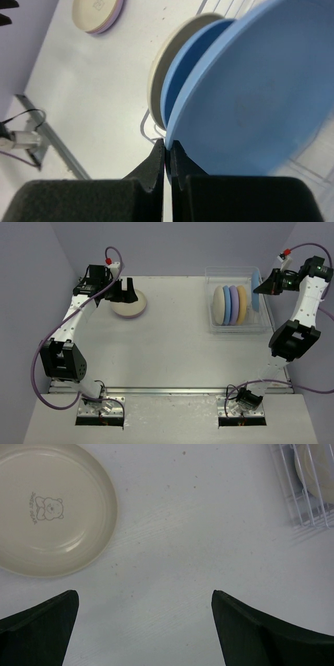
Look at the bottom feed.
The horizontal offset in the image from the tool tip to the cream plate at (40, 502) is 160 millimeters to the left.
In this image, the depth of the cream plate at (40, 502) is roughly 326 millimeters.
